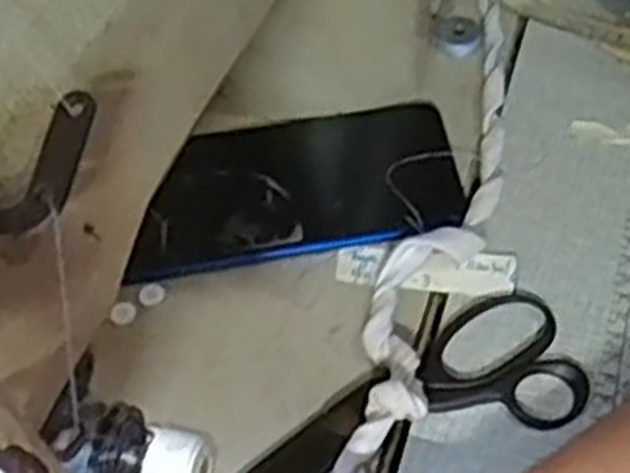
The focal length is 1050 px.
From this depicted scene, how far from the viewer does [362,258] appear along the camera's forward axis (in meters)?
0.45

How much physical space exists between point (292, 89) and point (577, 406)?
19.6cm

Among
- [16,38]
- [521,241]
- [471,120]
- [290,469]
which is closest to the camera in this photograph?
[16,38]

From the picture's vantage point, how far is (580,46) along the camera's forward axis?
0.53 m

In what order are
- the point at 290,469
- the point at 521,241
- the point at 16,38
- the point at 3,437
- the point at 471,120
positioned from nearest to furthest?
1. the point at 3,437
2. the point at 16,38
3. the point at 290,469
4. the point at 521,241
5. the point at 471,120

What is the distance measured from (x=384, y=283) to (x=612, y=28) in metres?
0.20

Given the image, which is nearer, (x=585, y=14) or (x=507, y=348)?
(x=507, y=348)

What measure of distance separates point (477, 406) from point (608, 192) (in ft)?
0.41

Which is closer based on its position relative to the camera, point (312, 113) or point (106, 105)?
point (106, 105)

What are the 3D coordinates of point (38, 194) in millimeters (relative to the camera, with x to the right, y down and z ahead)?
(-52, -8, 209)

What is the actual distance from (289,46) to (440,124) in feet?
0.28

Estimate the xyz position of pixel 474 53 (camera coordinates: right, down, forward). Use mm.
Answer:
(80, -91, 514)

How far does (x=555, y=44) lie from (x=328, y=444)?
25.3 centimetres

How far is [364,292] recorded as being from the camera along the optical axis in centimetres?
43.5

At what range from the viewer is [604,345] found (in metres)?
0.41

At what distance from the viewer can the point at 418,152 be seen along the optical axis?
488 millimetres

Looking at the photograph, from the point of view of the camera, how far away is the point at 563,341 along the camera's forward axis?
416mm

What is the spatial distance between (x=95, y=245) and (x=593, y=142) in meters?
0.30

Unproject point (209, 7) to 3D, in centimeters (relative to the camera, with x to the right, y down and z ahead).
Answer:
(-2.6, -5.9, 27.6)

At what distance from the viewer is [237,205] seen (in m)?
0.46

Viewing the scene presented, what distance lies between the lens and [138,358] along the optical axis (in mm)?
432

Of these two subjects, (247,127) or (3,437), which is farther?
(247,127)

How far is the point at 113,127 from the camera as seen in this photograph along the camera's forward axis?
9.56 inches
